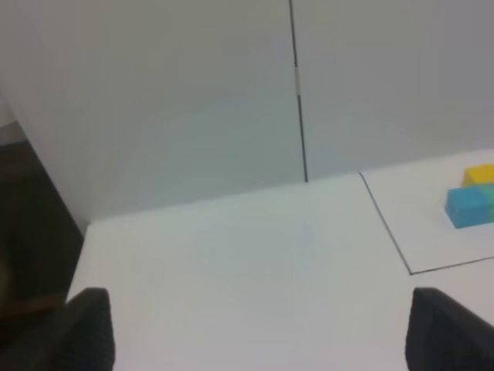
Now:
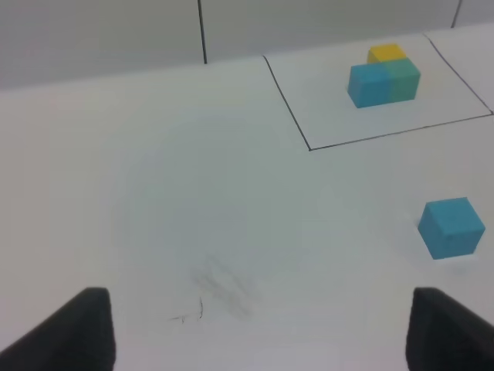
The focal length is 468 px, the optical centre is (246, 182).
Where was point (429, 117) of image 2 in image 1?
out of view
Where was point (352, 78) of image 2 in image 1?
[449, 199]
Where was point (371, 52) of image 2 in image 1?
[467, 172]
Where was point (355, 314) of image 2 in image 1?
out of view
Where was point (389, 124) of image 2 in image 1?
[490, 247]
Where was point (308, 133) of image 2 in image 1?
[409, 256]
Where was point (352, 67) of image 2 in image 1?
[448, 190]
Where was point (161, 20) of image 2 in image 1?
[267, 150]
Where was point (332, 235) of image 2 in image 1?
out of view
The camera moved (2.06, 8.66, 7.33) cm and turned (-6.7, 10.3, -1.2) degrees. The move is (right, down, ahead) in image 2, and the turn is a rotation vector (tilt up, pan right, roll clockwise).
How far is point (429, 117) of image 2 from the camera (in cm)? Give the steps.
Same point in image 1: out of view, so can't triangulate
Depth ~ 59.0 cm
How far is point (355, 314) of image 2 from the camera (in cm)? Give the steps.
Same point in image 1: out of view, so can't triangulate
Depth ~ 39.6 cm
